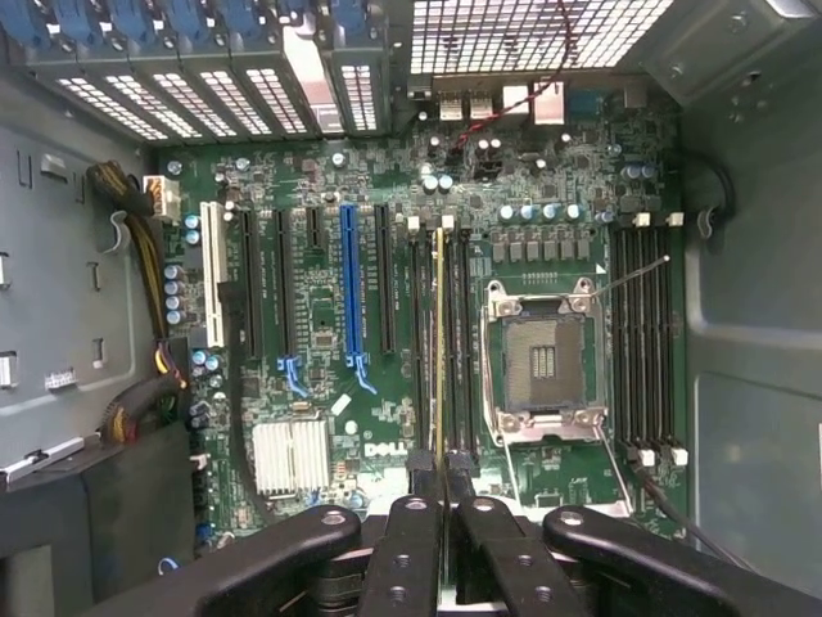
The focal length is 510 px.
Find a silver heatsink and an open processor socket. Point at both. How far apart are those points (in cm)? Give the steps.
Silver heatsink: pixel (289, 453), depth ≈ 30.8 cm
Open processor socket: pixel (546, 354), depth ≈ 31.3 cm
Difference across the image ≈ 16.9 cm
Depth difference = 31.3 − 30.8 = 0.5 cm
Straight-line distance = √(difference across the image² + depth difference²) = √(16.9² + 0.5²) = 16.9 cm
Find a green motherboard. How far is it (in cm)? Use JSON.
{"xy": [387, 426], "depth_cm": 31.5}
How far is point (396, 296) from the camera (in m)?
0.312
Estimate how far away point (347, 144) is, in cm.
30.9
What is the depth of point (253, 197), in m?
0.309
